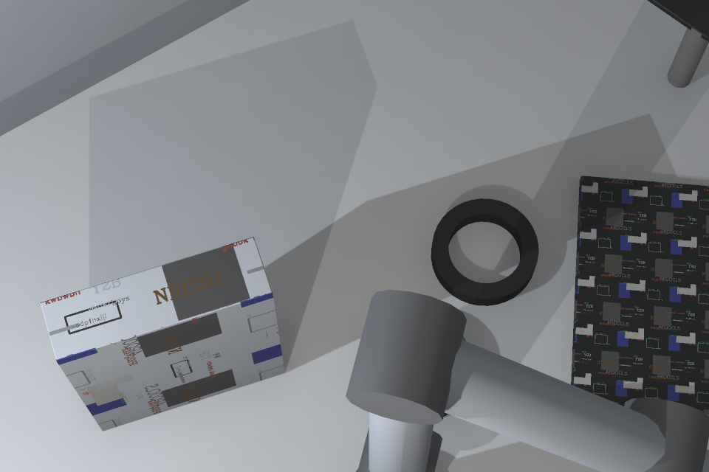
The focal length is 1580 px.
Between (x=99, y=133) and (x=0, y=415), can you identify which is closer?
(x=0, y=415)

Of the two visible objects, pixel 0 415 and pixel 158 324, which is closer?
pixel 158 324

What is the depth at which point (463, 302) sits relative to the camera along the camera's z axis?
1637 millimetres

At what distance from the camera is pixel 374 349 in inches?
41.08

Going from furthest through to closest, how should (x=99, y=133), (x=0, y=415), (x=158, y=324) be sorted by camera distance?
(x=99, y=133) → (x=0, y=415) → (x=158, y=324)

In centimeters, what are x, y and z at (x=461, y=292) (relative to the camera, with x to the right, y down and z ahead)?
(11.0, 5.8, 161.5)

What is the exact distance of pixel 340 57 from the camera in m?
1.73

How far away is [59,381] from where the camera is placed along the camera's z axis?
1607mm

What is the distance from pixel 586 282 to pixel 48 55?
643 millimetres

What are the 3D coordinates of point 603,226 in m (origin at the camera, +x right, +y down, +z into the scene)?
(0.259, -0.010, 1.650)

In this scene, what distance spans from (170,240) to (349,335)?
215 mm

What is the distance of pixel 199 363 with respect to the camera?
1481 millimetres

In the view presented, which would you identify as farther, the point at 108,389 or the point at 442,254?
the point at 442,254

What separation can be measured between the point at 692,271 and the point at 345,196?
36.9 centimetres

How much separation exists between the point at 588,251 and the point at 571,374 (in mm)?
131

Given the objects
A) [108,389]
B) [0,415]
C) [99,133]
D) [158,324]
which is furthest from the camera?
[99,133]

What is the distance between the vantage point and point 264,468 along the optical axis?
157.7 cm

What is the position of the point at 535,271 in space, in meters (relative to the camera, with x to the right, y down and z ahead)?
(0.188, 0.036, 1.648)

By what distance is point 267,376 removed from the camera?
1.60 meters

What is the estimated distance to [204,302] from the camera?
135.7cm

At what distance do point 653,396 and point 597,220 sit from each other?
7.63 inches

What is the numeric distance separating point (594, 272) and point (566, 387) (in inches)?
20.59

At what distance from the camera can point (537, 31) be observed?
1.74 m
